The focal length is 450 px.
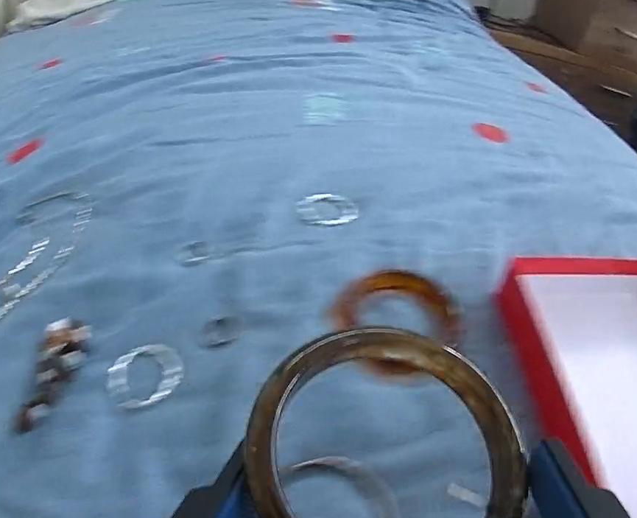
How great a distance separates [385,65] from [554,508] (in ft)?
2.239

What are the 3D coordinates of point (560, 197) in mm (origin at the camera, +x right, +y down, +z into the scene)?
(243, -70, 413)

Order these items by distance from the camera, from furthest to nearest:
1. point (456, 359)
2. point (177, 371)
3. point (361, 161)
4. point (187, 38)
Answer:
point (187, 38) > point (361, 161) > point (177, 371) > point (456, 359)

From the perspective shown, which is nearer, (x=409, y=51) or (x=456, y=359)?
(x=456, y=359)

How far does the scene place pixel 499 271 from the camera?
0.323 meters

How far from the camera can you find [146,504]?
0.196 metres

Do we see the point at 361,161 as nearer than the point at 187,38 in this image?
Yes

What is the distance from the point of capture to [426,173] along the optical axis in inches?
16.51

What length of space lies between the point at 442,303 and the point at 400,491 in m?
0.131

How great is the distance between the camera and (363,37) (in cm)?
78.5

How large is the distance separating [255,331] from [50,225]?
218 millimetres

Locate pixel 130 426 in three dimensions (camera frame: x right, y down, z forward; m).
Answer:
(-0.109, 0.088, 0.227)

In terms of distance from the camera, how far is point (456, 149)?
46.7 cm

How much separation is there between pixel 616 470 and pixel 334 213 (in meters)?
0.277

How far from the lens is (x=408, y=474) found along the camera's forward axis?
209 millimetres

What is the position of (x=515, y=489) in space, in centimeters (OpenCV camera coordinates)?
(4.9, 5.9, 9.7)

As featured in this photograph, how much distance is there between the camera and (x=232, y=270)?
12.10 inches

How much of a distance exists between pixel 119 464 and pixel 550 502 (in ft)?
0.700

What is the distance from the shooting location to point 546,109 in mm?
629

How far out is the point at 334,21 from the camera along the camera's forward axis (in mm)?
863

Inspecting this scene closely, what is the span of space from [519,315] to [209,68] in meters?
0.536

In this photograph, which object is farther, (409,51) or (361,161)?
(409,51)

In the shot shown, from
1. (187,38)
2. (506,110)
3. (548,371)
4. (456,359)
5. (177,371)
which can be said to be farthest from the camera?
(187,38)
